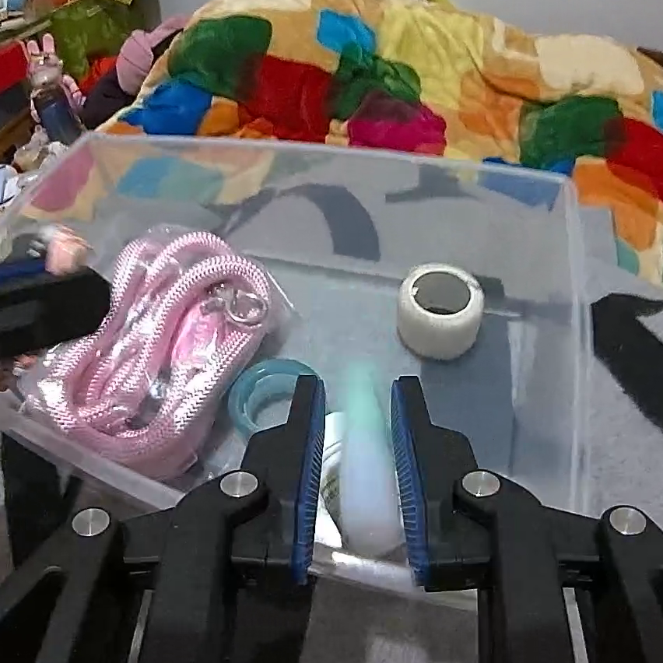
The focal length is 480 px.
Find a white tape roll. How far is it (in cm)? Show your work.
Location: (440, 319)
Edge pixels: (435, 361), (444, 264)
Span in the image = √((444 − 435)² + (361 − 264)²) = 97 px
Real span ≈ 4.3 cm
Distance = focal length × real span ÷ span in the image = 480 × 4.3 ÷ 97 = 21.3 cm
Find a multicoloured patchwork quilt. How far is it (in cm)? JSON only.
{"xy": [439, 84], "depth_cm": 69.5}
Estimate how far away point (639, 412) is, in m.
0.181
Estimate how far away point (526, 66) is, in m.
0.643
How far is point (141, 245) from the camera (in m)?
0.210
